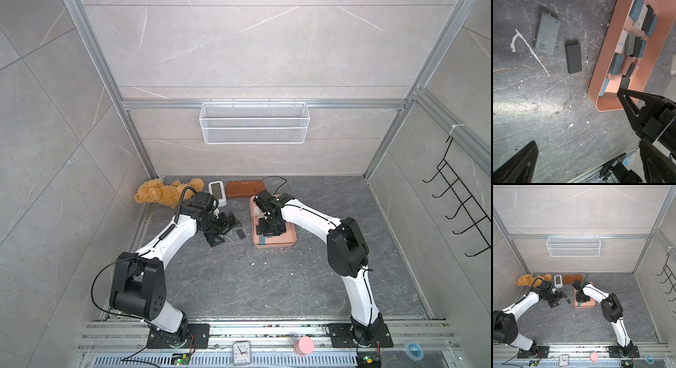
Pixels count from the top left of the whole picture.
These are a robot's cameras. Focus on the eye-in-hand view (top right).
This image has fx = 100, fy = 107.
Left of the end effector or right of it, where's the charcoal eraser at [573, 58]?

That's left.

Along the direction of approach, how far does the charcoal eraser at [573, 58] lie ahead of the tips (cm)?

Something like 11.6 centimetres.

